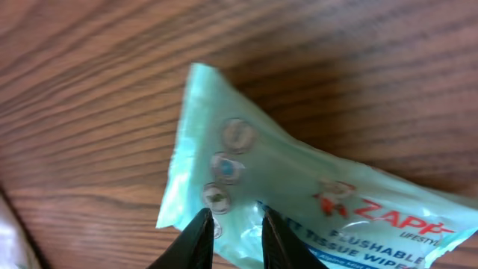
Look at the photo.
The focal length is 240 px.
Query: What's the distance from the claw tips to the green packet in cm?
Result: 5.1
